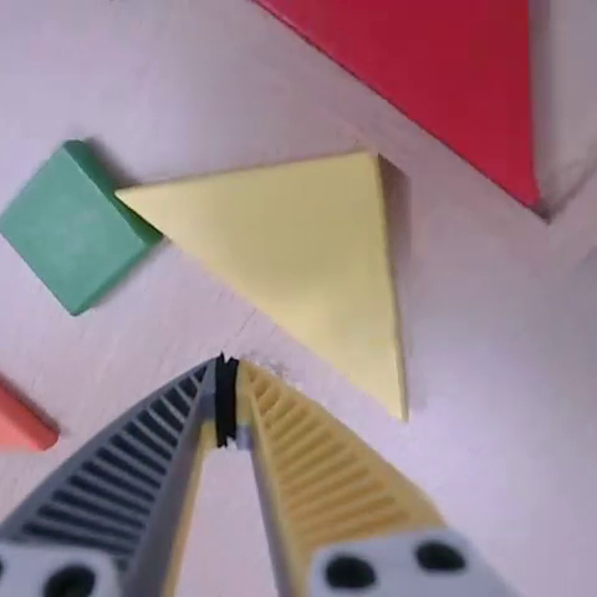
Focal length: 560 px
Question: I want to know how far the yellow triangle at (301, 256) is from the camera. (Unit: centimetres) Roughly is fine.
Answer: around 15 cm

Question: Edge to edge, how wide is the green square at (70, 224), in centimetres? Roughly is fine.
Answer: around 4 cm

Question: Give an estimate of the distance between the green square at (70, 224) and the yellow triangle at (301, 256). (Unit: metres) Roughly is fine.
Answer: around 0.06 m

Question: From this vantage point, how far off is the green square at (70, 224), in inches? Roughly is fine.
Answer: around 6 in

